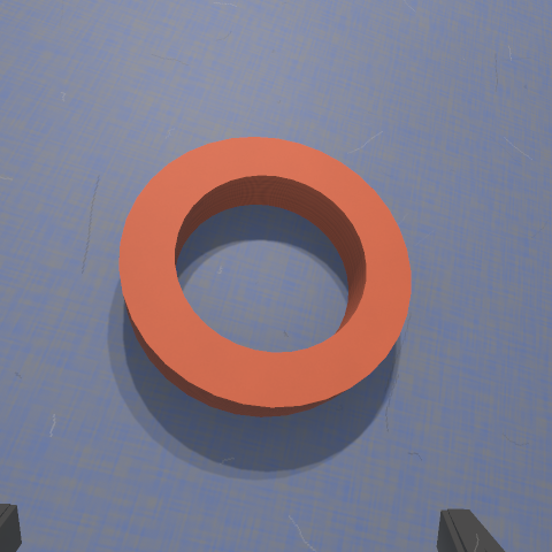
[request] To aim at the roll of tape at (291,190), must I shift up or down in what my camera sees?
1. up
2. down
[reply] 1. up
[request] Would the roll of tape at (291,190) remain out ahead of the end effector after it moves 20 centimetres forward?
1. No
2. Yes
[reply] 1. No
[request] Suppose you drive the end effector forward by 23 centimetres. Would you still come up short of the spot at pixel (386,324)?
1. Yes
2. No
[reply] 2. No
[request] Align with the roll of tape at (291,190): left or right?
1. left
2. right
[reply] 2. right
